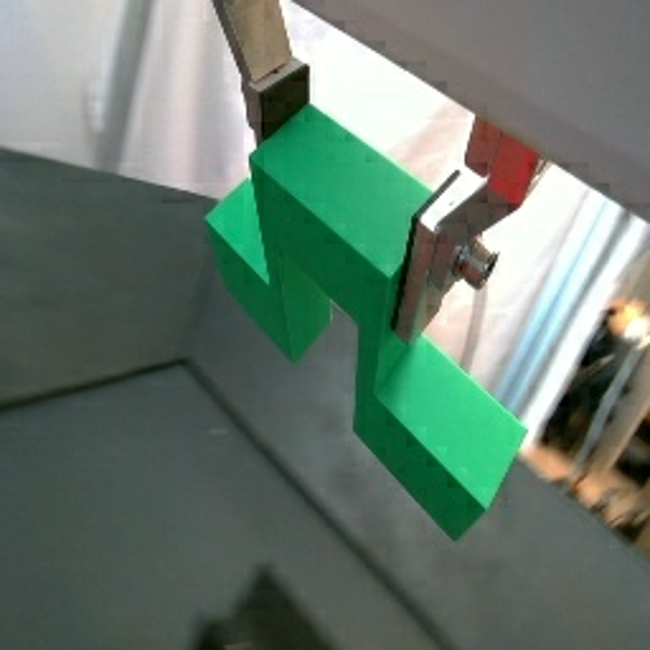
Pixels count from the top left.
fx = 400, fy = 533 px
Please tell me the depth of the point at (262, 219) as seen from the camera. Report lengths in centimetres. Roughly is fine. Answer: It's roughly 14 cm from the lens.
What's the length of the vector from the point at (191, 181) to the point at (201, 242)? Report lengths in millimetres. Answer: About 261 mm apart.
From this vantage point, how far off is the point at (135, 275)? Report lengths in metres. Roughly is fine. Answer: Around 0.55 m.
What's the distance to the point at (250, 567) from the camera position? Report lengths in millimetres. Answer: Depth: 404 mm.
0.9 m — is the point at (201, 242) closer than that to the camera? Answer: yes
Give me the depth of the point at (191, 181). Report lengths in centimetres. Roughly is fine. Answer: It's roughly 87 cm from the lens.
